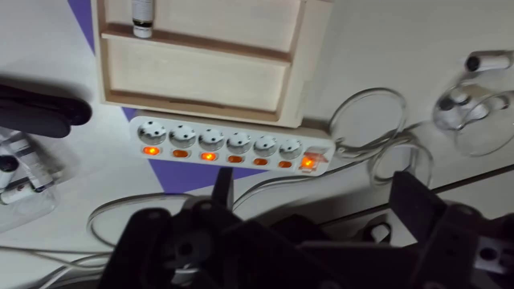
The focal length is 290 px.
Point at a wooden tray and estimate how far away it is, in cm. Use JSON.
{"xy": [222, 66], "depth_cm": 41.6}
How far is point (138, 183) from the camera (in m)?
0.507
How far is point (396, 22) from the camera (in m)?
0.427
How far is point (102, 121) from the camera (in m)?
0.439
